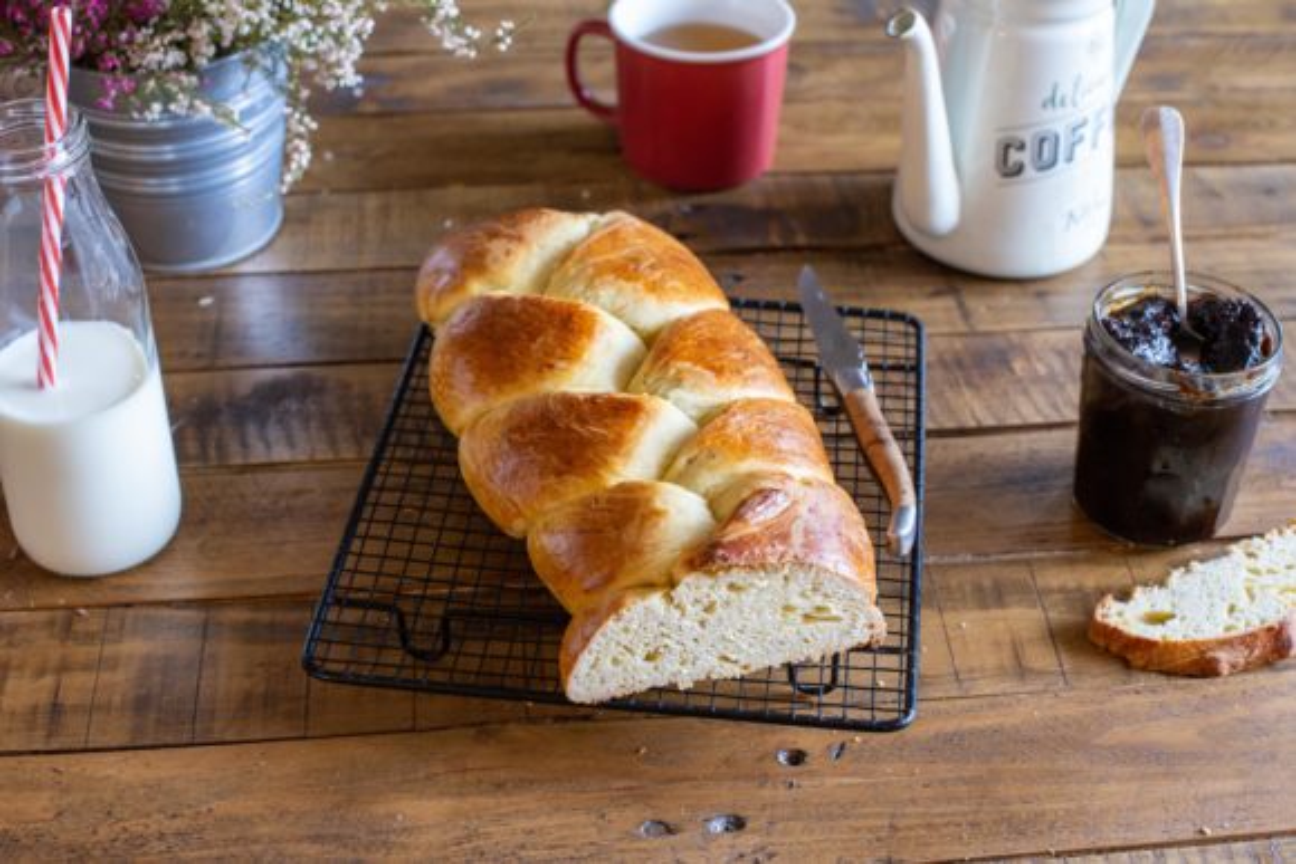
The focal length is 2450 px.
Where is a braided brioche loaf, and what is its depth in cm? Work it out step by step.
Pixel: (642, 452)
Edge pixels: (477, 228), (794, 661)
Size in the image = √((794 - 477)² + (661 - 228)²) = 537 px
Physical size ≈ 23.0 cm
Distance from the camera = focal length · physical size / size in the image = 2450 · 23.0 / 537 = 104.9 cm
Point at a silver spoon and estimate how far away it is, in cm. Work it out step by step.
Pixel: (1169, 181)
Edge pixels: (1160, 106), (1187, 333)
Size in the image = √((1187 - 1160)² + (333 - 106)²) = 229 px
Physical size ≈ 10.7 cm
Distance from the camera = focal length · physical size / size in the image = 2450 · 10.7 / 229 = 114.5 cm
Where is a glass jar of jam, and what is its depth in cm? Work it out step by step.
Pixel: (1169, 405)
Edge pixels: (1138, 541), (1201, 275)
Size in the image = √((1201 - 1138)² + (541 - 275)²) = 273 px
Physical size ≈ 12.3 cm
Distance from the camera = focal length · physical size / size in the image = 2450 · 12.3 / 273 = 110.4 cm
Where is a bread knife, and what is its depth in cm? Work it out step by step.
Pixel: (863, 409)
Edge pixels: (805, 266), (912, 548)
Size in the image = √((912 - 805)² + (548 - 266)²) = 302 px
Physical size ≈ 13.9 cm
Distance from the camera = focal length · physical size / size in the image = 2450 · 13.9 / 302 = 112.8 cm
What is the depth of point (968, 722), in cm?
105.5
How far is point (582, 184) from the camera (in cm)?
136.9
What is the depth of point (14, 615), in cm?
110.0
